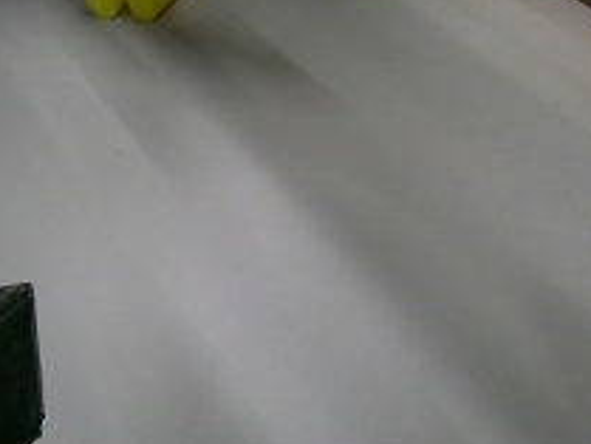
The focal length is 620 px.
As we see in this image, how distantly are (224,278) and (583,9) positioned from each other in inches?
6.15

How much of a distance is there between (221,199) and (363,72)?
6.7cm

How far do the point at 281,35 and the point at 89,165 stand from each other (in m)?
0.08

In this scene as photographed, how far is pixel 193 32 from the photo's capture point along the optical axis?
8.85 inches

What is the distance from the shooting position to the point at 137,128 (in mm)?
195

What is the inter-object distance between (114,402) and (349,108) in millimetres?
111

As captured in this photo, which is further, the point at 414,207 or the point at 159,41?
the point at 159,41

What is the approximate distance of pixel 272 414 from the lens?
13.4 centimetres

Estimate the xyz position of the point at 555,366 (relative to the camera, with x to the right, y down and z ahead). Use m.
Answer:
(0.058, 0.032, 0.137)

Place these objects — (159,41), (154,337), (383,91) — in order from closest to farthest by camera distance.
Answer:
(154,337)
(383,91)
(159,41)

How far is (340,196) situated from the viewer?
6.78 inches

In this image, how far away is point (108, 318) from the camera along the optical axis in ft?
0.50

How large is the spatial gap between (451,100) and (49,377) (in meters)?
0.14

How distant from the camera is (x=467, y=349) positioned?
141 millimetres

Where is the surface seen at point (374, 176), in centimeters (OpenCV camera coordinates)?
(2.2, -1.3, 17.6)

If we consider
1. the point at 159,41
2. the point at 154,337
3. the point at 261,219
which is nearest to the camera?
the point at 154,337

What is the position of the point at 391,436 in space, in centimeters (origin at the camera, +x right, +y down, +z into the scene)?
(2.0, 4.6, 12.9)

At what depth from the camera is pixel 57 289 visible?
15.9cm

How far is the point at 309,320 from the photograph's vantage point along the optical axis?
0.15 meters

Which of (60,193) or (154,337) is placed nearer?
(154,337)

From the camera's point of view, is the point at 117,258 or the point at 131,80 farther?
the point at 131,80

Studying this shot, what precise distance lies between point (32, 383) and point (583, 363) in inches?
4.54

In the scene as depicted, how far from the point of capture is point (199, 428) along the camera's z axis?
0.437 ft
